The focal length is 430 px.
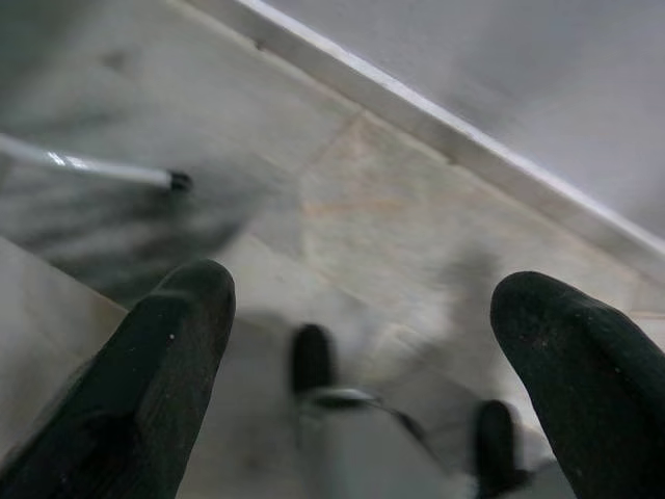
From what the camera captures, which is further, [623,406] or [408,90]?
[408,90]

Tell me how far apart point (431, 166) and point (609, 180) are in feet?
0.815

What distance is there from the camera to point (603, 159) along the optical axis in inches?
21.80

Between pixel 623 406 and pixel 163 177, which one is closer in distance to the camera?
pixel 623 406

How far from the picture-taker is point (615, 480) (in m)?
0.064

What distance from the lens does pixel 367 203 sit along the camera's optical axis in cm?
67.3

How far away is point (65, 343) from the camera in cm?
59.5

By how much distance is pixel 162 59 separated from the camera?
2.562ft

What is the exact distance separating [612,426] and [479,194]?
66.7cm

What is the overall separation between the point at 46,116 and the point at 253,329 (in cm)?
62.3

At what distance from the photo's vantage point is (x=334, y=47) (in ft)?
2.107

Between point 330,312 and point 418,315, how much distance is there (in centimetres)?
13.5

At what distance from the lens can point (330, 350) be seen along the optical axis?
24.96 inches

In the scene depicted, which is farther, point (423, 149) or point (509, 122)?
point (423, 149)

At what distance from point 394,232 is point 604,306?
23.48 inches

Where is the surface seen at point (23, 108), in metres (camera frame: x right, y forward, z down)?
(-0.628, 0.837, -0.278)

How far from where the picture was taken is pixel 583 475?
0.071m

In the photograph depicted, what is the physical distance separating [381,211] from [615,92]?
334 millimetres

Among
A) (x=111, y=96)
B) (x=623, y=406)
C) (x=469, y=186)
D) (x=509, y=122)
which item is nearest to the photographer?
(x=623, y=406)

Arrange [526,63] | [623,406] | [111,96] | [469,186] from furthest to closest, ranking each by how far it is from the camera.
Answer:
[111,96] → [469,186] → [526,63] → [623,406]

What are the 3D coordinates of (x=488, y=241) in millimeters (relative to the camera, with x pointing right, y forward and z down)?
(240, 684, -11)

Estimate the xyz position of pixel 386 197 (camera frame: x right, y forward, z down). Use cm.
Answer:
(7.4, 67.7, -8.2)

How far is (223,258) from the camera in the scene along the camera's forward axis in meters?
0.639
